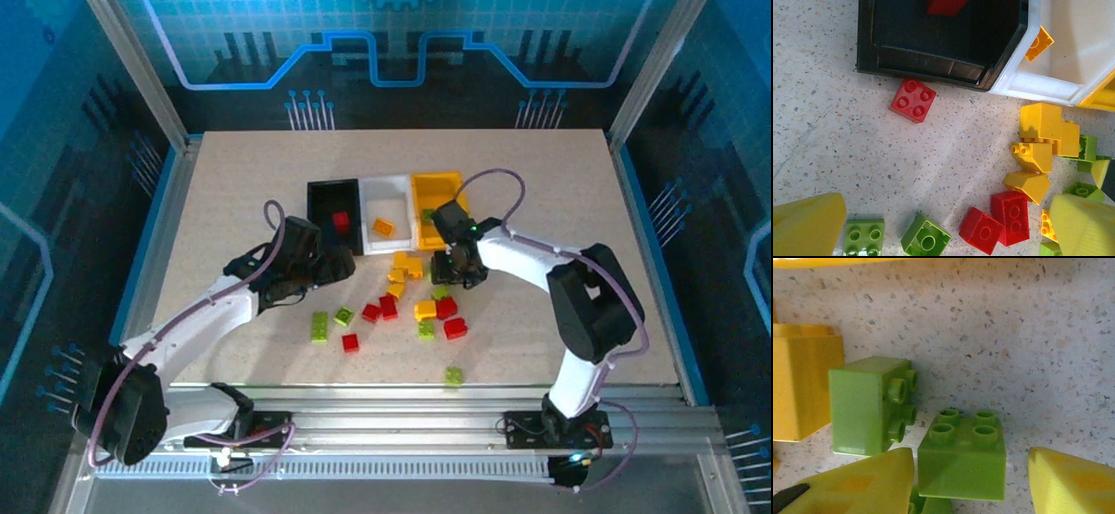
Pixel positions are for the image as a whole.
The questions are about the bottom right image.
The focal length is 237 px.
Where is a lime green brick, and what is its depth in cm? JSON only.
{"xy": [962, 457], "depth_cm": 8.2}
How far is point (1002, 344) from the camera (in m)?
0.104
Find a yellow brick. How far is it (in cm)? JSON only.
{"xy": [800, 388], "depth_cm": 8.5}
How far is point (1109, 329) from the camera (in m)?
0.099
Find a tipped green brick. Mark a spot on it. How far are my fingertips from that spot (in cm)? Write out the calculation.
Where the fingertips would meet: at (970, 459), depth ≈ 9.3 cm
Tipped green brick: at (870, 406), depth ≈ 8.1 cm
Forward = object depth - fingertip depth = 8.1 - 9.3 = -1.2 cm
Right of the fingertips ≈ -3.4 cm
Down from the fingertips ≈ -2.3 cm
Distance = sqrt(forward^2 + right^2 + down^2) = sqrt((-1.2)^2 + (-3.4)^2 + (-2.3)^2) = 4.3 cm
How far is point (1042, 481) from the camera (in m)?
0.077
